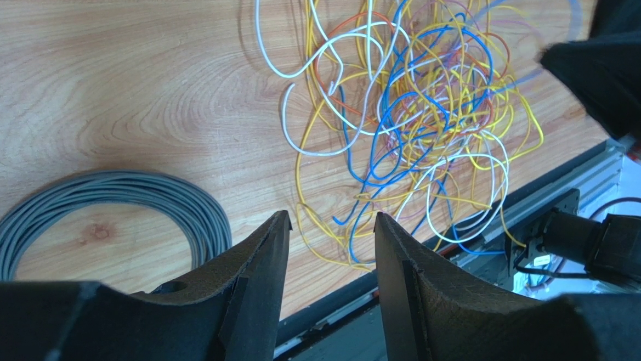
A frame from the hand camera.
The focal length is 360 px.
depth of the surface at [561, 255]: 48.2 cm
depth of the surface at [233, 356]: 6.6 cm
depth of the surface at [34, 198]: 17.1 cm
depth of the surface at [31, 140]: 17.0 cm
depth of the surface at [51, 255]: 18.5 cm
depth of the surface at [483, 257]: 43.0 cm
